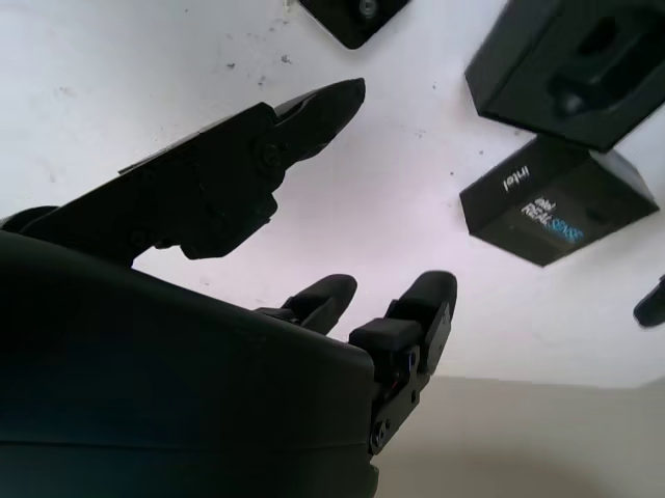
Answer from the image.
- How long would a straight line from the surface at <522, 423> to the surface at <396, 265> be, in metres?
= 0.398
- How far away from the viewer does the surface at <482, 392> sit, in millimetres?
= 609
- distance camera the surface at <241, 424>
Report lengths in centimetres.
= 6.5
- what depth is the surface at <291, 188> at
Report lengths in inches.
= 11.4
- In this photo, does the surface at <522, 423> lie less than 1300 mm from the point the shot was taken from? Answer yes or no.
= yes
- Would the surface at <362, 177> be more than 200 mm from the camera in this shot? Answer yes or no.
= yes
